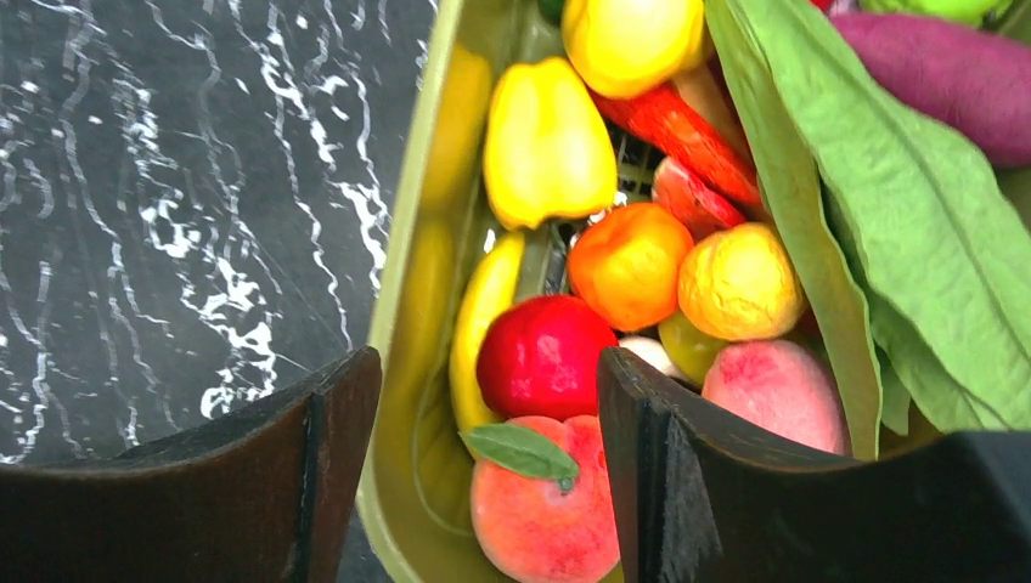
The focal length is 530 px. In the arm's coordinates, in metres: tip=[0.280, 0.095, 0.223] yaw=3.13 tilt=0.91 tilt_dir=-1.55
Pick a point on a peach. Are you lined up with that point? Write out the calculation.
Peach: pixel (542, 519)
Going straight down, the gripper lands at: (502, 338)
Offset right in the image ~ 0.018 m
Offset up in the image ~ -0.066 m
Image right, in the arm's axes = (cos(yaw), sin(yaw)) = (cos(3.13), sin(3.13)) = (-1.000, 0.012)
Image up, in the arm's axes = (-sin(yaw), cos(yaw)) = (-0.012, -1.000)
Move = offset right * image right + offset up * image up = 0.018 * (-1.000, 0.012) + (-0.066) * (-0.012, -1.000) = (-0.017, 0.066) m
Goal = tip + move = (0.280, 0.095) + (-0.017, 0.066) = (0.263, 0.161) m
Length of the move = sqrt((-0.017)**2 + 0.066**2) = 0.068 m
Lined up (within 0.02 m)? 0.068 >= 0.02, so no
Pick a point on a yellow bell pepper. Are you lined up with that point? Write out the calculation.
Yellow bell pepper: pixel (548, 157)
Going straight down, the gripper lands at: (502, 338)
Offset right in the image ~ 0.024 m
Offset up in the image ~ 0.090 m
Image right, in the arm's axes = (cos(yaw), sin(yaw)) = (cos(3.13), sin(3.13)) = (-1.000, 0.012)
Image up, in the arm's axes = (-sin(yaw), cos(yaw)) = (-0.012, -1.000)
Move = offset right * image right + offset up * image up = 0.024 * (-1.000, 0.012) + 0.090 * (-0.012, -1.000) = (-0.025, -0.090) m
Goal = tip + move = (0.280, 0.095) + (-0.025, -0.090) = (0.255, 0.005) m
Length of the move = sqrt((-0.025)**2 + (-0.090)**2) = 0.093 m
Lined up (within 0.02 m)? 0.093 >= 0.02, so no
